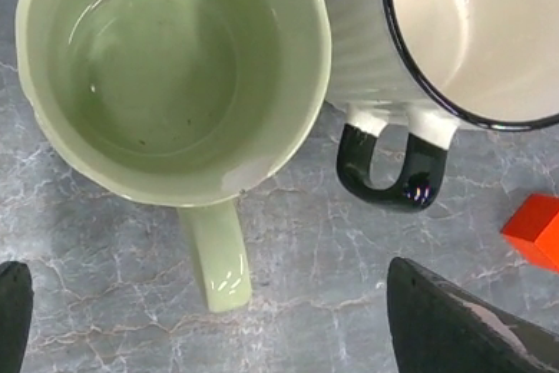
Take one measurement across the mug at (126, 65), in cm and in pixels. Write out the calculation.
Real size ≈ 8.4 cm
Edge pixels: (16, 24), (306, 133)
Size in pixels = √((306 − 16)² + (133 − 24)²) = 310 px
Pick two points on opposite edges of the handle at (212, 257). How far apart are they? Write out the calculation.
Real size ≈ 1.6 cm
Edge pixels: (193, 262), (244, 250)
Size in pixels = √((244 − 193)² + (262 − 250)²) = 52 px
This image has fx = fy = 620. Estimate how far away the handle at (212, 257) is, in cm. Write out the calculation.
Depth = focal length × real size ÷ size in pixels = 620 × 1.6 ÷ 52 = 19.1 cm
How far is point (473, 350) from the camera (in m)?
0.098
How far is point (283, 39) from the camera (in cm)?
20.1
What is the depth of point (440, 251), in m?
0.288
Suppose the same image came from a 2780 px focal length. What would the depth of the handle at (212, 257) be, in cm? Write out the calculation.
Depth = focal length × real size ÷ size in pixels = 2780 × 1.6 ÷ 52 = 85.5 cm
